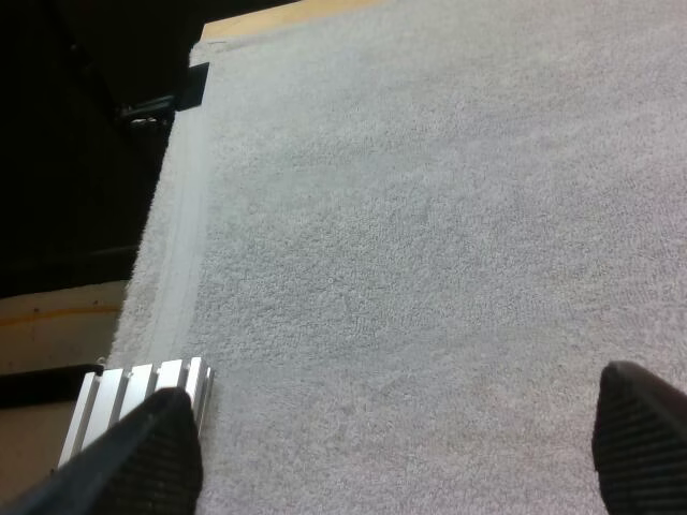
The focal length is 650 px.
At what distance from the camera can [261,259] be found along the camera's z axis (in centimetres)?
44.4

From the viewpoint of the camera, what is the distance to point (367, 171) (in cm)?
47.1

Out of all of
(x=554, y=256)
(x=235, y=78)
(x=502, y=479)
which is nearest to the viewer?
(x=502, y=479)

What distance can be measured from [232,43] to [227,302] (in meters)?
0.329

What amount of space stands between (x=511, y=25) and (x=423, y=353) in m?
0.309

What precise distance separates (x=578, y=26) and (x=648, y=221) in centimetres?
20.5

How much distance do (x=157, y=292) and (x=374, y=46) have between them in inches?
11.21

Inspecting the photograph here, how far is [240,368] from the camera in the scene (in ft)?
1.282

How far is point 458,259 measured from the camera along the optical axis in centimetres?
39.7

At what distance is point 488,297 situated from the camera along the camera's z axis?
374 mm

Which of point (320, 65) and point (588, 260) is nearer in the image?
point (588, 260)

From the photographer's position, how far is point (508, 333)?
0.356 metres

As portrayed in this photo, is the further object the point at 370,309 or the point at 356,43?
the point at 356,43

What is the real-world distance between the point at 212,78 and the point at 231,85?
29 millimetres

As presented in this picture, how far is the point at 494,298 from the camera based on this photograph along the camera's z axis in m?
0.372

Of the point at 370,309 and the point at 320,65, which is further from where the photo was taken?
the point at 320,65

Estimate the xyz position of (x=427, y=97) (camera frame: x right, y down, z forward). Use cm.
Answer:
(5.5, -13.2, 50.4)

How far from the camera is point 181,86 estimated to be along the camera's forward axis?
0.625m

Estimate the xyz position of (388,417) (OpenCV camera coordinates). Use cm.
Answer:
(1.6, 7.8, 34.4)

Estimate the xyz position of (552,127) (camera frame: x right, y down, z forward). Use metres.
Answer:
(0.132, -0.096, 0.445)

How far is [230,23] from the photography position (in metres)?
0.673

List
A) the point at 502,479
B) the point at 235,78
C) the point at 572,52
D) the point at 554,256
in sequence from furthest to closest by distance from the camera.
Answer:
1. the point at 235,78
2. the point at 572,52
3. the point at 554,256
4. the point at 502,479

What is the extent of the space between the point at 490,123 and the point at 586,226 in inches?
4.67
